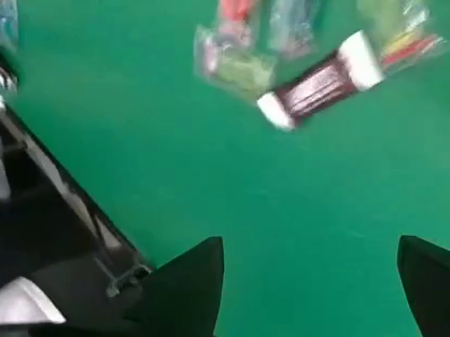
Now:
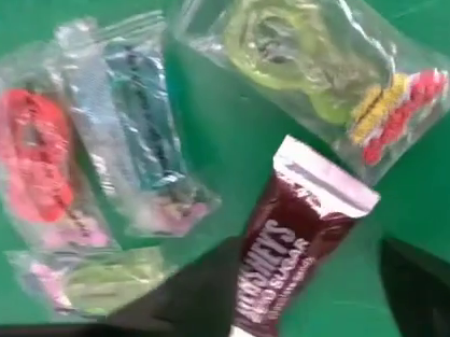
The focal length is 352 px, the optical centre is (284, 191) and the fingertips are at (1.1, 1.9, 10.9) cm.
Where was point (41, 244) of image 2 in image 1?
[218, 30]
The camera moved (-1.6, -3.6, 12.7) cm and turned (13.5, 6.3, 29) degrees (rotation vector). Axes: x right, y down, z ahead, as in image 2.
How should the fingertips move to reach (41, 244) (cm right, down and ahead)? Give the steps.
Match in image 1: (218, 30)
Lens distortion: small
Corrected for the turn = (218, 30) rotated by (-13.5, -6.3, -29) degrees = (135, 174)
Disparity in x = 135 - 41 = 94 px
Pixels from centre = 135 - 284 = -149 px
Depth = (focal length × move right - pixels from centre × move ahead) / disparity = (352 × (-1.6) - (-149) × 12.7) / 94 = (-563.2 - (-1892.3)) / 94 = 1329.1 / 94 = 14.1 cm
Right of the camera ≈ -9.9 cm
Down from the camera ≈ 2.2 cm
From the fingertips = (right, down, depth) - fingertips = (-9.9, 2.2, 14.1) - (1.1, 1.9, 10.9) = (-11.0, 0.3, 3.2) cm
Between the fingers? no
